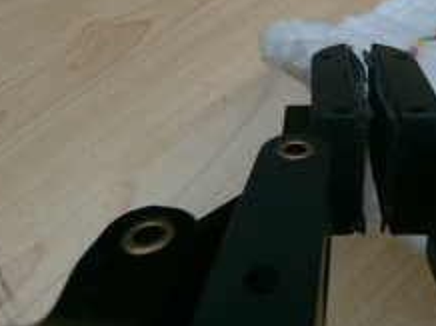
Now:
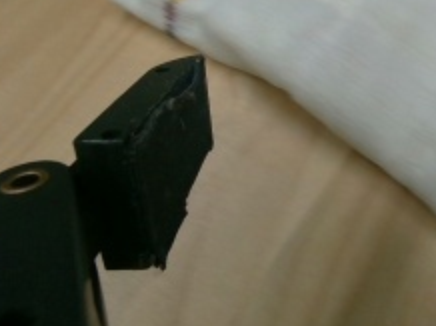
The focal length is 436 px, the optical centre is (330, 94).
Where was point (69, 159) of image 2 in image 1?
hidden
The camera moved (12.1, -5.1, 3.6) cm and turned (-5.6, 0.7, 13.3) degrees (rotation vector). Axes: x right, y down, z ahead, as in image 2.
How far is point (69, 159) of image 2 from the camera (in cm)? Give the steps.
Same point in image 1: hidden, so can't triangulate
Depth ~ 14.9 cm
